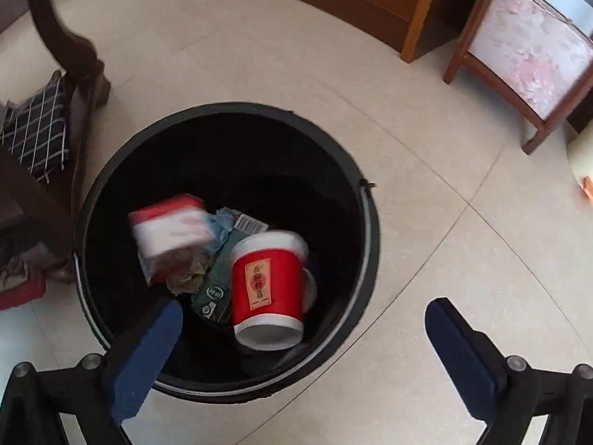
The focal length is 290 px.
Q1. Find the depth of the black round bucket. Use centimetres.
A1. I'd estimate 30 centimetres.

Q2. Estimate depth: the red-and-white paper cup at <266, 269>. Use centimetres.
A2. I'd estimate 25 centimetres.

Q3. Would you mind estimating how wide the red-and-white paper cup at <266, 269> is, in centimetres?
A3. 6 centimetres wide.

